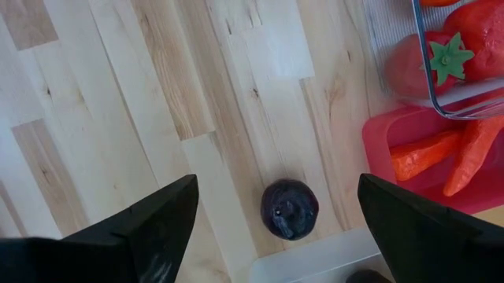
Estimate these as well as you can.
Q1. teleop here, will the purple ball fit between the pads at 30 millimeters open? Format: JSON
A1. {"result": false}

